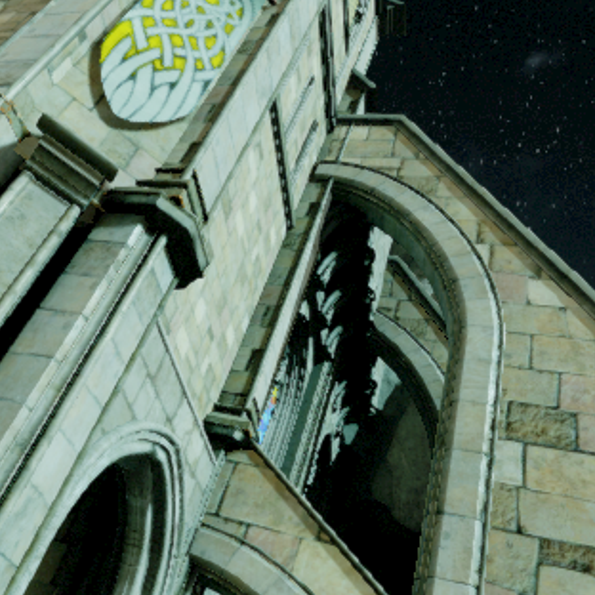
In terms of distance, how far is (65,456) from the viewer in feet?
15.4

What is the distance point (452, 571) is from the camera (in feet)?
24.1

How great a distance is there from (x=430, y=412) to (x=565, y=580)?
22.5 feet

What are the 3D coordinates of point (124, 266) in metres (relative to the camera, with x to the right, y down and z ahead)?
(-1.64, -0.28, 5.63)

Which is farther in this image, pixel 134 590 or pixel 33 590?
pixel 33 590

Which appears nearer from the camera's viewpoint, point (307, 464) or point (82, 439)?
point (82, 439)

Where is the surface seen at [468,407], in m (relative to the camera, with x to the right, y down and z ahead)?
(2.37, 1.61, 8.99)

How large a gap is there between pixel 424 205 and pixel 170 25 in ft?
20.5

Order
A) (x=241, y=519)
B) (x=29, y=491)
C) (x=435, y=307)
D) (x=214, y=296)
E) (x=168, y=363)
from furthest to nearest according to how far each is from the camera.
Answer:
1. (x=435, y=307)
2. (x=214, y=296)
3. (x=241, y=519)
4. (x=168, y=363)
5. (x=29, y=491)

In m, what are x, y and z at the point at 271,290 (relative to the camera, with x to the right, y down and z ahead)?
(-0.53, -0.08, 11.25)

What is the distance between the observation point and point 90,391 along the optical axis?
496 centimetres

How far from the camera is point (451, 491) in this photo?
26.5 ft

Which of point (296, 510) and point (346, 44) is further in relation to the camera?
point (346, 44)

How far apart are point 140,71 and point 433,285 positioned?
21.6 feet

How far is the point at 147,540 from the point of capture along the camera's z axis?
23.5 ft

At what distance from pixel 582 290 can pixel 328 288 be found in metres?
6.20

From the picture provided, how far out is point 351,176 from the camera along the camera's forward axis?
13.3m

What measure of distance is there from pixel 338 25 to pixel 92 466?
1236cm

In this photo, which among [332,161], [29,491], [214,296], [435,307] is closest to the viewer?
[29,491]

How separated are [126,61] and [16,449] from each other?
4726 mm

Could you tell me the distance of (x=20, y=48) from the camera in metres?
6.53

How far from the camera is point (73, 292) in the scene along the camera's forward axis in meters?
5.28

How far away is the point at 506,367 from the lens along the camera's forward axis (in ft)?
31.3
